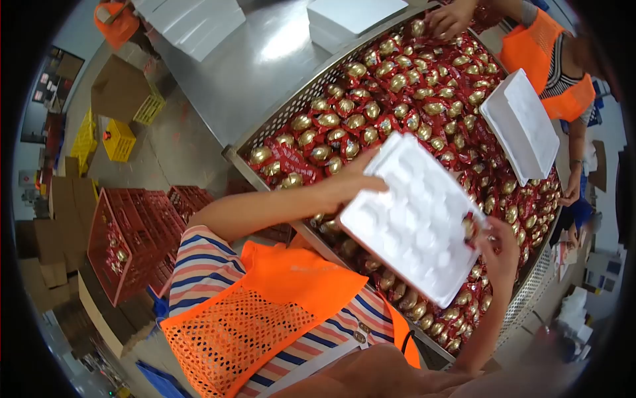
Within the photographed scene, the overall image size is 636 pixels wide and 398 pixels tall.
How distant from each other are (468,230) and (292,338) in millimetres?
352

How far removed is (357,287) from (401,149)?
0.785 ft

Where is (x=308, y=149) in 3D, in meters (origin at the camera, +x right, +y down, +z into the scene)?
(-0.036, -0.120, 0.483)

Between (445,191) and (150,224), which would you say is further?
(150,224)

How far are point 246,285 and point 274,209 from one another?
0.123m

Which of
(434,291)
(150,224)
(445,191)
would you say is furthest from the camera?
(150,224)

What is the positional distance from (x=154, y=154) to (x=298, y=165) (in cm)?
208.3

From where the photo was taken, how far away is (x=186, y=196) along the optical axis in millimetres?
1011

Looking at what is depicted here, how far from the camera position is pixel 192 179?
1466 mm

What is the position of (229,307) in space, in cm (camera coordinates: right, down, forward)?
(-10.9, 12.7, 19.5)

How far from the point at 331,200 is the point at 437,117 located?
438 millimetres

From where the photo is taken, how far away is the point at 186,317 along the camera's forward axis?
14.8 cm

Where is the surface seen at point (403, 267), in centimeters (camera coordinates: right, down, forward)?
(13.5, 11.4, 30.9)

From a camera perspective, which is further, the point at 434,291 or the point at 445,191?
the point at 445,191

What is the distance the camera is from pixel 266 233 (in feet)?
4.061

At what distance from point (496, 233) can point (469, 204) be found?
84 millimetres

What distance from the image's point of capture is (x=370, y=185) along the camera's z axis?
0.304m

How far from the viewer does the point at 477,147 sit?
469mm

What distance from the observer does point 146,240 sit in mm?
535

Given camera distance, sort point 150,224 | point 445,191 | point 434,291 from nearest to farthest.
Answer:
1. point 434,291
2. point 445,191
3. point 150,224

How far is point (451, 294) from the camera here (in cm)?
29.1

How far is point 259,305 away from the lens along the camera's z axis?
8.84 inches
